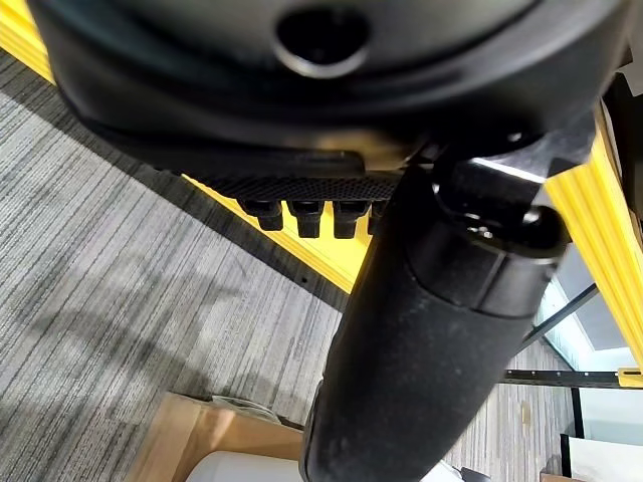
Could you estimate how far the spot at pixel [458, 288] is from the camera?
70 mm

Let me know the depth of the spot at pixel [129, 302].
478 mm

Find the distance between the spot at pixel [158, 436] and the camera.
464 mm

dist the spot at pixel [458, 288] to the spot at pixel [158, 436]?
563 mm

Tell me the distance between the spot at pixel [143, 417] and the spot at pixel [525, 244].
571 mm

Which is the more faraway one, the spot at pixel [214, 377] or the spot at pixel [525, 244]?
the spot at pixel [214, 377]

